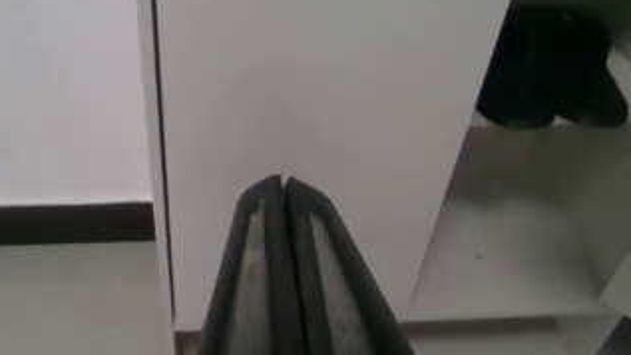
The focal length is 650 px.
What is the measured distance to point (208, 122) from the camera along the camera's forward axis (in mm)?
528

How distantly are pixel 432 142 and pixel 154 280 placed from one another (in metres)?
0.52

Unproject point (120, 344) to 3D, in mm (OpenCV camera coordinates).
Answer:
(-270, 230, 867)

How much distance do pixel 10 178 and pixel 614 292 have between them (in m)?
0.80

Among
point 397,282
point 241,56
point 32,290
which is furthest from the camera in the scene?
point 32,290

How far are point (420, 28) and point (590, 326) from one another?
1.805 ft

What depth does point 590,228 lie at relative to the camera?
88.2 centimetres

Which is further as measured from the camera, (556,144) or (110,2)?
(556,144)

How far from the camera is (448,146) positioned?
1.989ft

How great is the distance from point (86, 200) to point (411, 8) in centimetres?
61.7

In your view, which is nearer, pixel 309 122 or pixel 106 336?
pixel 309 122

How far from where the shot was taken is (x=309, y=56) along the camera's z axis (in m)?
0.51

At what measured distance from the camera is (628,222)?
806mm

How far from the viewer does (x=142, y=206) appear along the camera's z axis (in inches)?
37.35

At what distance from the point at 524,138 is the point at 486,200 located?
144 millimetres

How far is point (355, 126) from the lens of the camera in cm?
57.0

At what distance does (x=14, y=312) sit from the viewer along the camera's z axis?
0.88 meters

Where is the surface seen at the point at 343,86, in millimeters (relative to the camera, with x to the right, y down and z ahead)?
(20, -72, 540)

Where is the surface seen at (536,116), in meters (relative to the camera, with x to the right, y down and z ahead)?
(0.215, -0.058, 0.686)

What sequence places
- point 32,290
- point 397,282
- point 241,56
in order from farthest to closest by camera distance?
1. point 32,290
2. point 397,282
3. point 241,56

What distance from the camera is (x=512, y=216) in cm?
92.6

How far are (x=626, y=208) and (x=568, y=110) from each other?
0.605 feet
